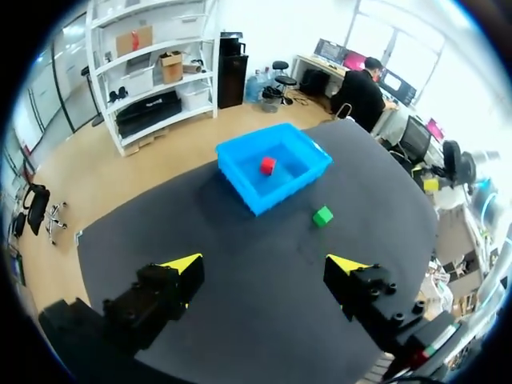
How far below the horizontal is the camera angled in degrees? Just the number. 55
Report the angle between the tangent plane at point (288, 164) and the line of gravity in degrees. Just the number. 89
